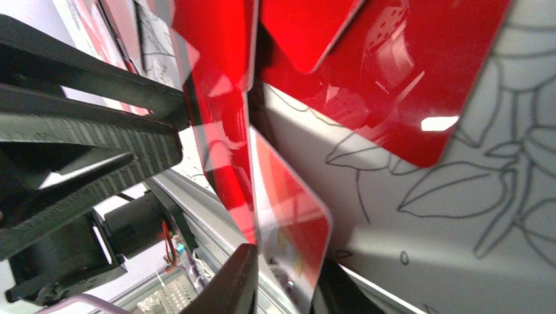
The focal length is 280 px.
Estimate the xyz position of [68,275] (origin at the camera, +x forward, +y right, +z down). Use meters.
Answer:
(0.267, -0.202, 0.112)

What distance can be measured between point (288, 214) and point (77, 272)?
0.297 metres

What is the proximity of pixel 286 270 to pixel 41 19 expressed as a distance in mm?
652

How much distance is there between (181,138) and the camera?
0.488ft

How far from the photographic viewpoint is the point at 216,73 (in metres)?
0.073

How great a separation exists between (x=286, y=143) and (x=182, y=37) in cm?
4.7

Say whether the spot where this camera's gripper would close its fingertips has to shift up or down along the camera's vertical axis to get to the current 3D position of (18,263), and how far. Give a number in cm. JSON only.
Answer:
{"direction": "down", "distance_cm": 6.4}

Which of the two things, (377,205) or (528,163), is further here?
(377,205)

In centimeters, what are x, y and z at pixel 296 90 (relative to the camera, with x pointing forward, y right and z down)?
(5.4, 0.3, -1.3)

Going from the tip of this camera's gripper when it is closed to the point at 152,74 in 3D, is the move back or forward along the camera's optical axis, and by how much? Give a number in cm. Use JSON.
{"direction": "forward", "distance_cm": 4.5}

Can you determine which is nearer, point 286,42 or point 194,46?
point 286,42

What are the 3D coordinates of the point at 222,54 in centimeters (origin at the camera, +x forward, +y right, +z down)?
(6.5, -1.3, -2.4)

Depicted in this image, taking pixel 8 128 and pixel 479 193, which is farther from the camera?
pixel 8 128

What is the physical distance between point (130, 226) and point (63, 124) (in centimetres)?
27.5

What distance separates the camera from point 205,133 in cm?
10.1

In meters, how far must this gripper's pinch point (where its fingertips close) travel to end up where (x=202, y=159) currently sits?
0.053

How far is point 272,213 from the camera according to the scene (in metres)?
0.081

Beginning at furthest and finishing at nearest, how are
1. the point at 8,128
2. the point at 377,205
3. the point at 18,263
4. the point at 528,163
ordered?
the point at 18,263, the point at 8,128, the point at 377,205, the point at 528,163

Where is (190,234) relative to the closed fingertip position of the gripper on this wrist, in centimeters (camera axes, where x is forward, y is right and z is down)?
(18.9, -9.2, 4.2)

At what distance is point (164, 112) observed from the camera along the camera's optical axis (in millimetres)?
114

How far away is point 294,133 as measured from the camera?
0.202 ft

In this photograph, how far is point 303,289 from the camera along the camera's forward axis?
0.082 metres

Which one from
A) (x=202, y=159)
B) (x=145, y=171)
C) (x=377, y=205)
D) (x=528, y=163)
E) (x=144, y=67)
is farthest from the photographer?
(x=144, y=67)

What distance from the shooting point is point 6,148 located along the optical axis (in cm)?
10.7

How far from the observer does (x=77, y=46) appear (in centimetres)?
47.9

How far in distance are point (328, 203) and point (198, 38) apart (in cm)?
5.3

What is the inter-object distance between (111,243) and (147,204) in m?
0.054
